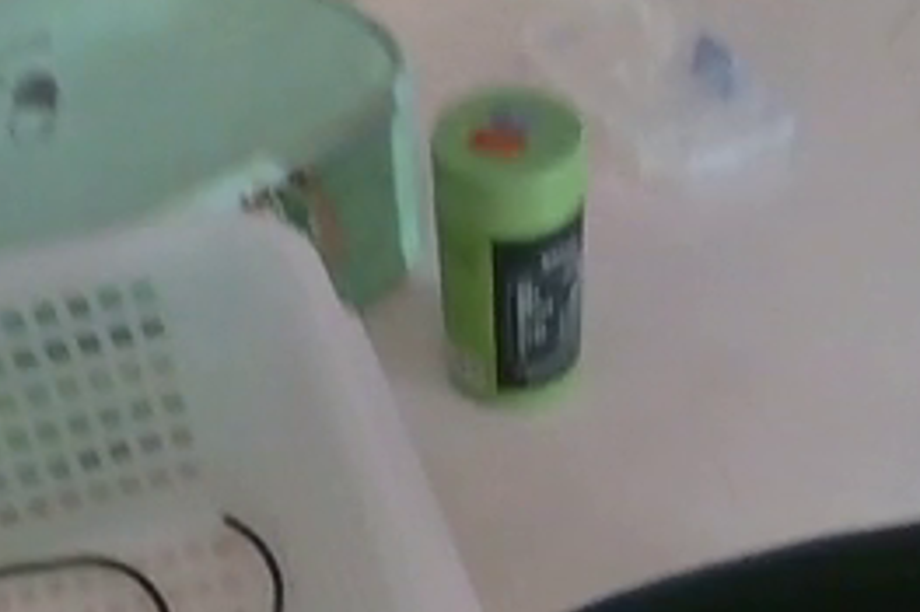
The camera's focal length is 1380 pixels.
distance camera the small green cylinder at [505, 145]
roughly 17.3in

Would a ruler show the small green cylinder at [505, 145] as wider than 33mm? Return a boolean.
true

